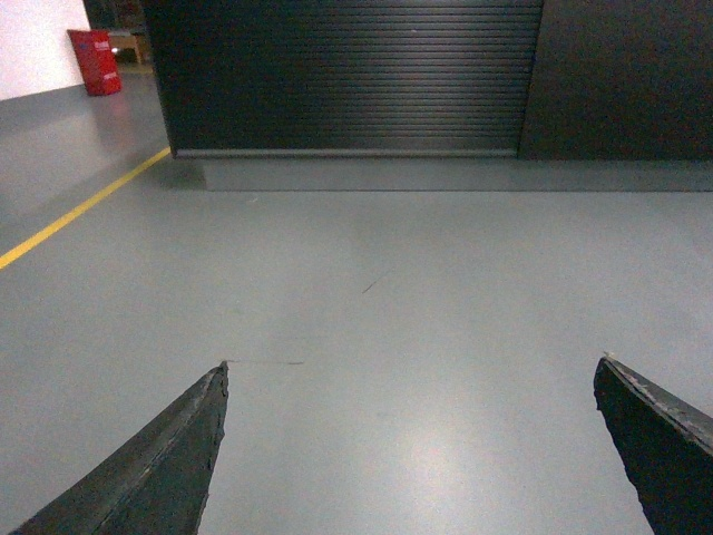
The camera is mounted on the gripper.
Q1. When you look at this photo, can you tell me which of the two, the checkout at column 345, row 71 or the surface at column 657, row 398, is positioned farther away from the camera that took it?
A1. The checkout at column 345, row 71 is further.

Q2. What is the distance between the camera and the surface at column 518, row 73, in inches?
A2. Its depth is about 61.4 in.

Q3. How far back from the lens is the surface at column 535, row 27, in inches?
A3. I'd say 58.4 in.

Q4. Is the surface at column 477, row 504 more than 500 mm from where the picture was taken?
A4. Yep

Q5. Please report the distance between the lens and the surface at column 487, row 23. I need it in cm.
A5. Maybe 150.9 cm.

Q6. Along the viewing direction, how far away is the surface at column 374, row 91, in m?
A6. It's 1.617 m away.

